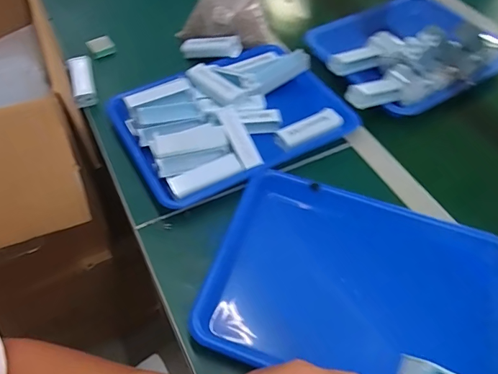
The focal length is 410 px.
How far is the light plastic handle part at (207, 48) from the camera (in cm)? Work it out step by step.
Opposite edges: (180, 51), (243, 46)
Physical size ≈ 11.2 cm
Size in pixels = √((243 - 180)² + (51 - 46)²) = 63 px
Depth = focal length × physical size / size in pixels = 410 × 11.2 / 63 = 72.9 cm
